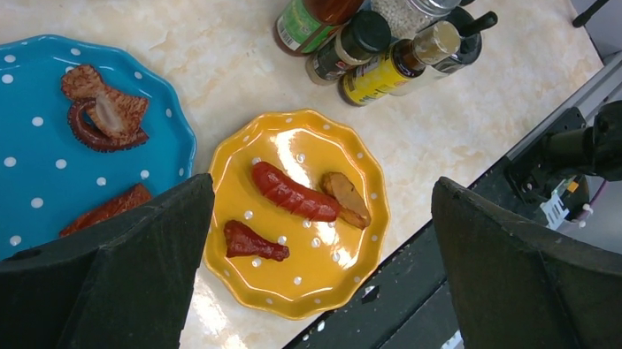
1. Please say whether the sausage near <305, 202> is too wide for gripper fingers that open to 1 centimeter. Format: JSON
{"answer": true}
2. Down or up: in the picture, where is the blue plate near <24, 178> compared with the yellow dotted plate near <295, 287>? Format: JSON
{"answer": "up"}
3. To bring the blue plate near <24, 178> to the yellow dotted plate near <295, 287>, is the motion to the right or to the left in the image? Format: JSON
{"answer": "right"}
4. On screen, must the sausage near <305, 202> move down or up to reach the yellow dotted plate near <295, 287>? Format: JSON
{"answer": "down"}
